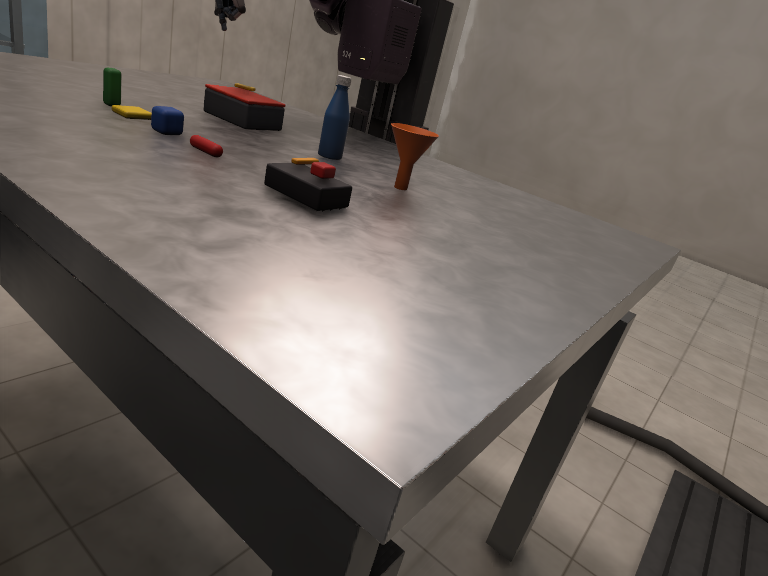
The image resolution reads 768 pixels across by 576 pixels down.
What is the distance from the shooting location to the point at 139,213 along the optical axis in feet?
1.925

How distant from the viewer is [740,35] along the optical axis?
4457mm

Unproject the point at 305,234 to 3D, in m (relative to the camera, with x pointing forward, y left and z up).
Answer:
(0.649, 0.098, 0.067)

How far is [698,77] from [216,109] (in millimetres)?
4996

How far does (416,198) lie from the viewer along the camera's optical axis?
946 millimetres

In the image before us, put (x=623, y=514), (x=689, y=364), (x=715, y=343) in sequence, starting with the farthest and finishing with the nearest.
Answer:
(x=715, y=343), (x=689, y=364), (x=623, y=514)

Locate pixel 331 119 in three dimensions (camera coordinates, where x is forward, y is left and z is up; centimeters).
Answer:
(104.0, 10.5, 33.8)

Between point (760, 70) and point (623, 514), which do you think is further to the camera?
point (760, 70)

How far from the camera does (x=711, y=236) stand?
4878 millimetres

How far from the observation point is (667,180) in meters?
5.006

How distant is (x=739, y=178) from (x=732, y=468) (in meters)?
3.643

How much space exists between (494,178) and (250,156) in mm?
5461

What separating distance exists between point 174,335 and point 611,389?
230.0 centimetres

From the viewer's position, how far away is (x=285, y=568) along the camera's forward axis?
15.71 inches

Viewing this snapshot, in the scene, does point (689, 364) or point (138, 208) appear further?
point (689, 364)

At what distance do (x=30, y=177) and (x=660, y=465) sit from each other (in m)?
2.094

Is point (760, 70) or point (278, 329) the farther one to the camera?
point (760, 70)

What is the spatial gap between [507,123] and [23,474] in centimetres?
561.1

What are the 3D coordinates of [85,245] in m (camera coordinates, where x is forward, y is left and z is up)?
(0.500, 0.287, 0.041)

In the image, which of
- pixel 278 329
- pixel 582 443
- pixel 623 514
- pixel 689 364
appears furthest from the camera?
pixel 689 364

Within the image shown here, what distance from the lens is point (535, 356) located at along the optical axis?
49.7 cm

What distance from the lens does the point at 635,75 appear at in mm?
4994

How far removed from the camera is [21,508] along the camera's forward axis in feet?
3.926
